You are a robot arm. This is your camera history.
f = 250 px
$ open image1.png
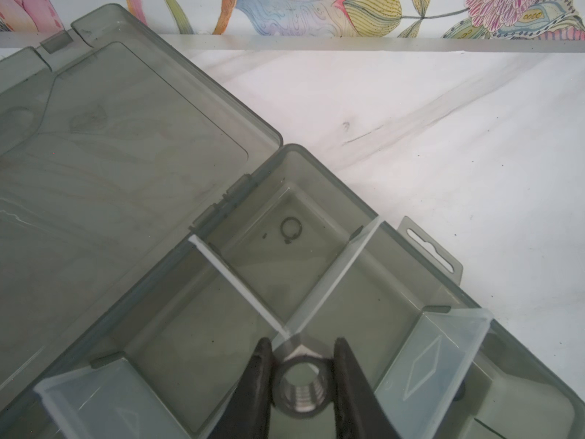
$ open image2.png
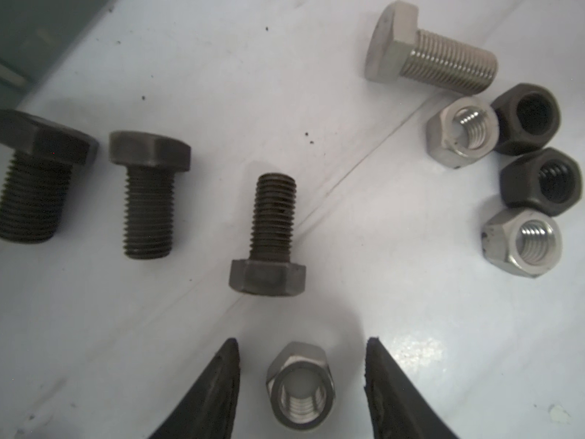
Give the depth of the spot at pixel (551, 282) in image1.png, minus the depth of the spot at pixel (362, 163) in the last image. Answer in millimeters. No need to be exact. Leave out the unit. 74
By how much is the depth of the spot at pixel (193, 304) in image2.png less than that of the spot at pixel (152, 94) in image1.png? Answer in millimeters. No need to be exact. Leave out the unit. 93
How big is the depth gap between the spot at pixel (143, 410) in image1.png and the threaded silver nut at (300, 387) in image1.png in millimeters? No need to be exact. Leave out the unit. 57
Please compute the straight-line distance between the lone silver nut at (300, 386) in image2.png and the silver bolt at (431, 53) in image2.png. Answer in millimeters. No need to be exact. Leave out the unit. 131
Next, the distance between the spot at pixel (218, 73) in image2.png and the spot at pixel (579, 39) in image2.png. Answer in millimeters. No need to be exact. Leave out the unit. 168
